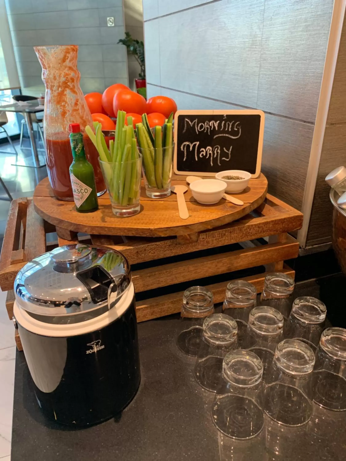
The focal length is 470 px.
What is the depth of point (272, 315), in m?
0.70
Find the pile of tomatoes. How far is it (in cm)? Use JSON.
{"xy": [129, 105], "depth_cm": 94.6}
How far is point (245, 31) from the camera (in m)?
0.94
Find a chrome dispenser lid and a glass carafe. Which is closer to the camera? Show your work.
Chrome dispenser lid: pixel (72, 280), depth ≈ 57.4 cm
Glass carafe: pixel (63, 115), depth ≈ 79.3 cm
Depths: 57.4 < 79.3
Answer: chrome dispenser lid
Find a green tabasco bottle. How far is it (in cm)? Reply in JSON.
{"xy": [82, 174], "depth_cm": 74.1}
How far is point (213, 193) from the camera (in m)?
0.77
